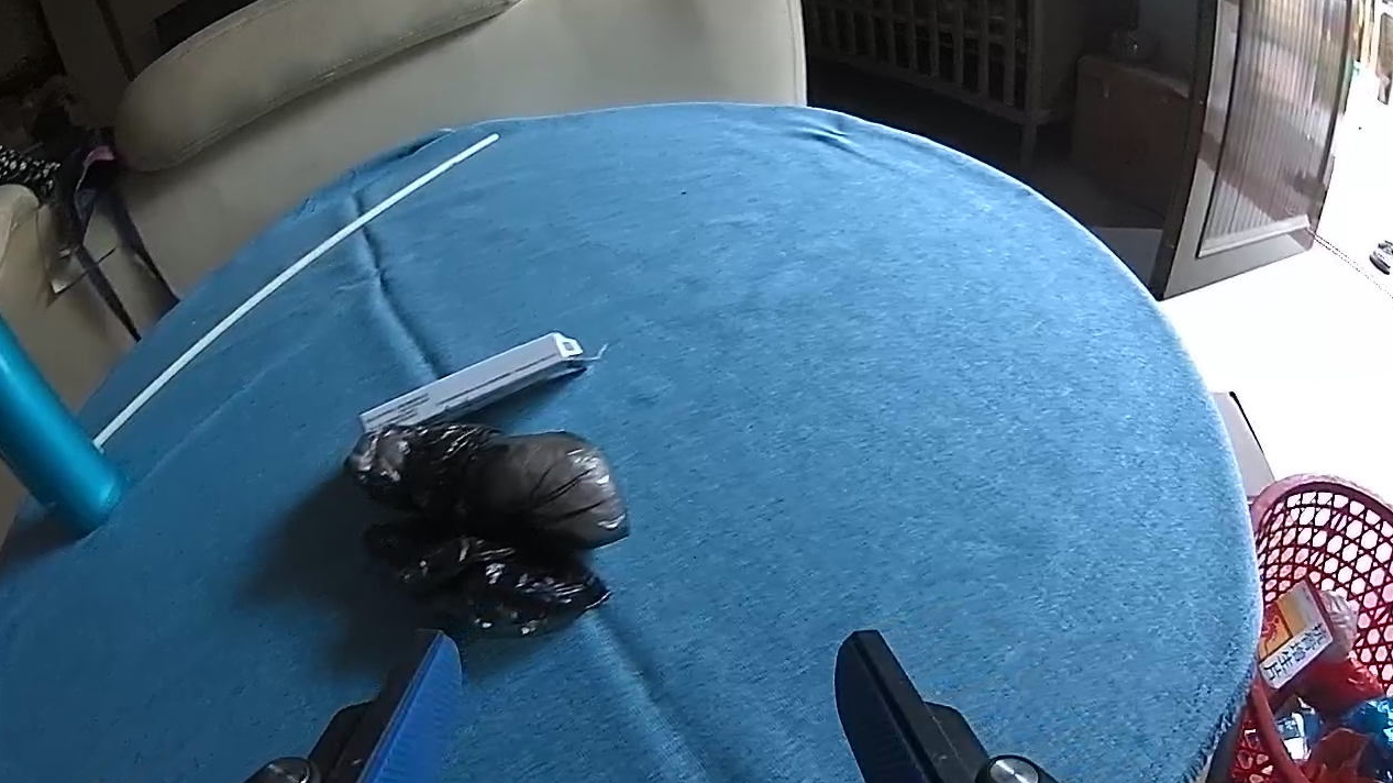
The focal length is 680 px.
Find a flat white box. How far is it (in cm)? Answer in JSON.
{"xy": [481, 389], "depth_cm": 30.5}
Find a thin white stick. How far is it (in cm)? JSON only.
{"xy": [300, 265], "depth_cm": 54.0}
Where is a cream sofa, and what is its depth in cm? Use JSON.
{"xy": [448, 32], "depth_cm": 61.2}
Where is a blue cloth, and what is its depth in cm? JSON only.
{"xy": [865, 395], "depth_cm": 30.4}
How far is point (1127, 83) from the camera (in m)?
1.23
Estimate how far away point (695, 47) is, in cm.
71.6
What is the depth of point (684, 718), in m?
0.22
